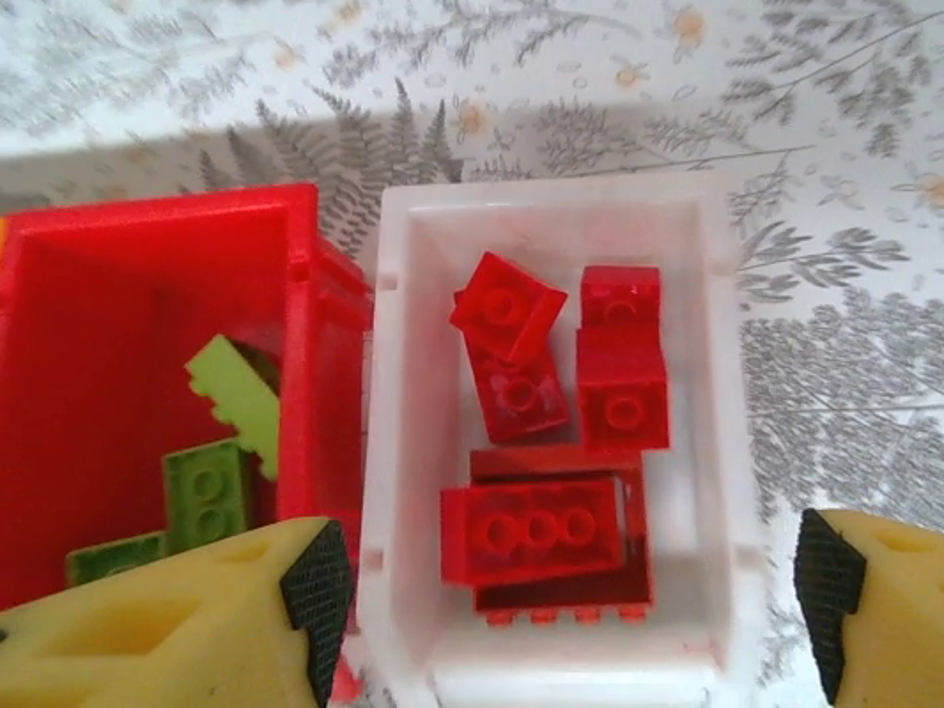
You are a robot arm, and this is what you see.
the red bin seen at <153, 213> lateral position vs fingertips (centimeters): left by 14.9
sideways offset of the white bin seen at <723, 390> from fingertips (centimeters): right by 4.9
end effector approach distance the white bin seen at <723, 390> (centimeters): 11.0
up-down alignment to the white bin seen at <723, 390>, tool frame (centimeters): down by 4.9
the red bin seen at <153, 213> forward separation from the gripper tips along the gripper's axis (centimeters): 16.8
